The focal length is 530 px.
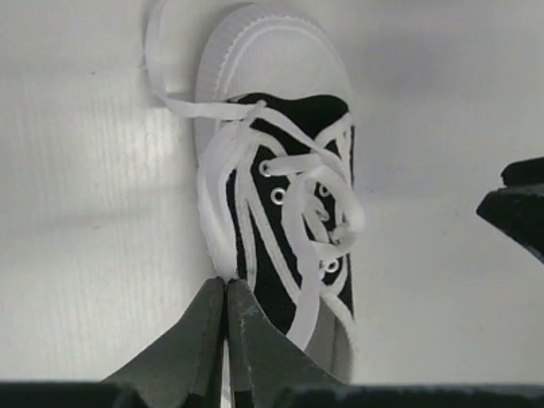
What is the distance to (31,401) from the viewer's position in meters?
0.031

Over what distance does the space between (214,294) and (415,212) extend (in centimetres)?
28.5

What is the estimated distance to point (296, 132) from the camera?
0.277 meters

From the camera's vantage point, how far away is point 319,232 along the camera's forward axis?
0.276 meters

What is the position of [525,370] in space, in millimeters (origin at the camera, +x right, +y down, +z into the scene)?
(227, 150, 481)

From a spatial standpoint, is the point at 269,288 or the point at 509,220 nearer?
the point at 509,220

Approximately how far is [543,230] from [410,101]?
0.526 ft

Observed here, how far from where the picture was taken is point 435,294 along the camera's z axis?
0.413 m

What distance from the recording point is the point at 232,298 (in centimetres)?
12.8

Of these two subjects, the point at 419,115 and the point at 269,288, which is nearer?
the point at 269,288

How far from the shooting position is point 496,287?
1.451 feet

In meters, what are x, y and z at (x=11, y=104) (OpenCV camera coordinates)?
(-0.132, -0.051, 0.260)

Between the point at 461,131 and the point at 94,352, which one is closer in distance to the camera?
the point at 94,352

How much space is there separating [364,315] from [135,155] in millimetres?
203

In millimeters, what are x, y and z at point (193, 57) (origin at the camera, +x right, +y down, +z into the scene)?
(-44, -82, 297)

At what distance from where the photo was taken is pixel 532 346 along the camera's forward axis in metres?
0.478

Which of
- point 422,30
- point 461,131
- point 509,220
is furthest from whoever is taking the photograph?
point 461,131

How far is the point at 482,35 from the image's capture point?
385mm

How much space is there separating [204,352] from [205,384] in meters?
0.014

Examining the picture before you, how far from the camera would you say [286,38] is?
0.278m

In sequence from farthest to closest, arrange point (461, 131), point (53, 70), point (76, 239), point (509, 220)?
point (461, 131), point (76, 239), point (53, 70), point (509, 220)

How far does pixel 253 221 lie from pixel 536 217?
0.128 meters

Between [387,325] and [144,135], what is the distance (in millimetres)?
229
